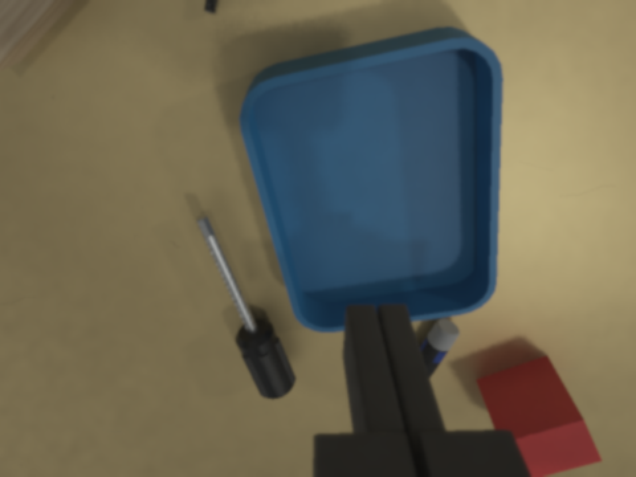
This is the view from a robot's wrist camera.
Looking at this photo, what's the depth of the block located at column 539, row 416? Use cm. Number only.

27.1

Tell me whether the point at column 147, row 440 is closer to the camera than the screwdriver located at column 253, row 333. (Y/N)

N

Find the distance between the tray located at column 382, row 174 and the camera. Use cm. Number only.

22.2

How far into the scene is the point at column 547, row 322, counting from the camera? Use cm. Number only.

28.1

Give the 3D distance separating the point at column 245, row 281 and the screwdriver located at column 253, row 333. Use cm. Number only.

3.0

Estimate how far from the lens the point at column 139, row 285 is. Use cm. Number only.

26.0

